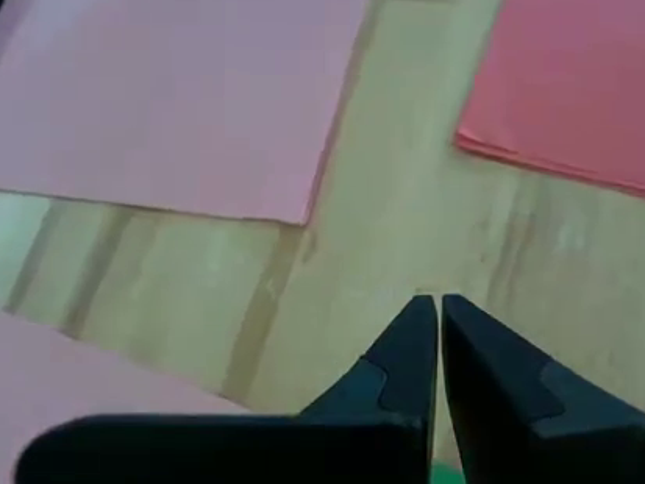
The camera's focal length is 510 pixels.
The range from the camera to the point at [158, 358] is 27.3 cm.
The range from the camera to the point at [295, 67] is 29.4 cm.
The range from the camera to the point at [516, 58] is 24.2 cm.
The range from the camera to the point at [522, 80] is 23.7 cm.
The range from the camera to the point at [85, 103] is 35.3 cm.
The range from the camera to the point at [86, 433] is 3.8 cm.
